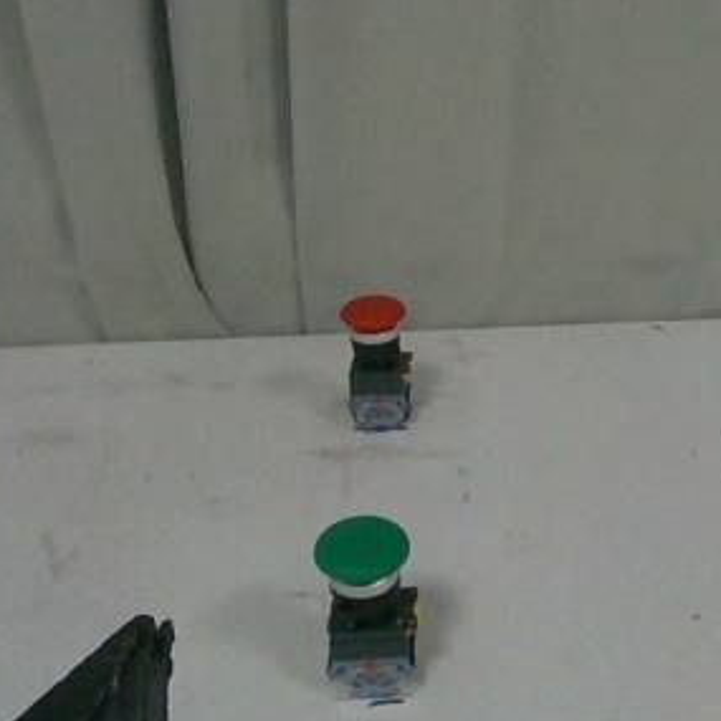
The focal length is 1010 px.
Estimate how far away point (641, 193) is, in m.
0.66
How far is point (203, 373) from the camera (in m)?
0.68
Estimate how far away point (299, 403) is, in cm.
64.4
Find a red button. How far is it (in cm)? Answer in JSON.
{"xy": [375, 312], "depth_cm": 58.8}
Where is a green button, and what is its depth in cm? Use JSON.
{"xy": [360, 552], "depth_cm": 40.0}
